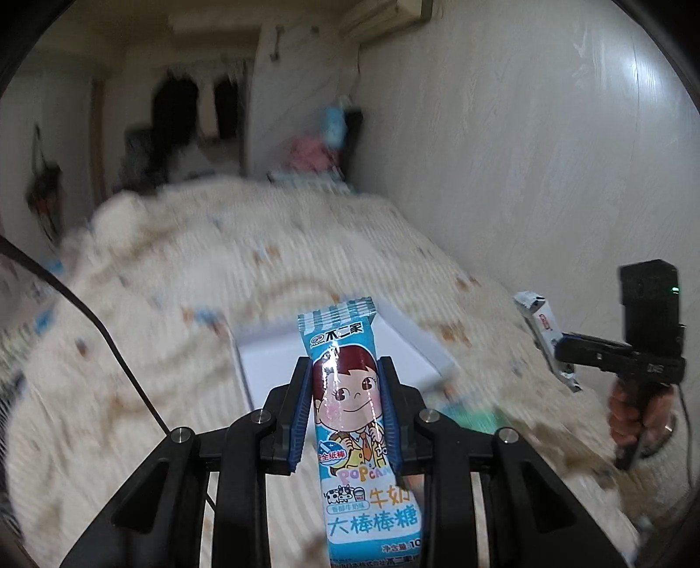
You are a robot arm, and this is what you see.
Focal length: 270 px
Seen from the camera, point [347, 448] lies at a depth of 8.9 centimeters.
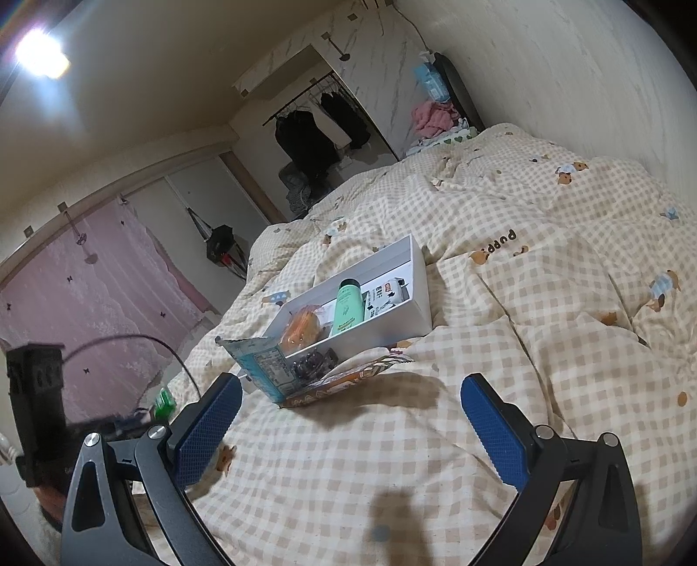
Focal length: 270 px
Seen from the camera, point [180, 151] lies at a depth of 173.5 centimeters.
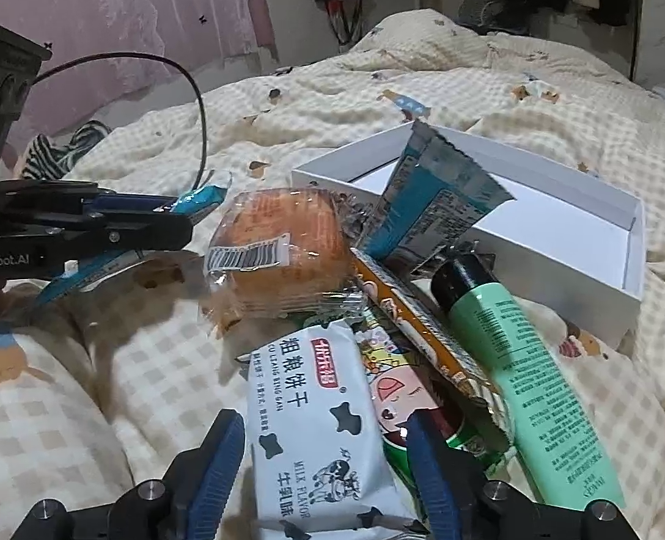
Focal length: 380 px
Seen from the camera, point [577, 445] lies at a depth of 11.9 centimeters.
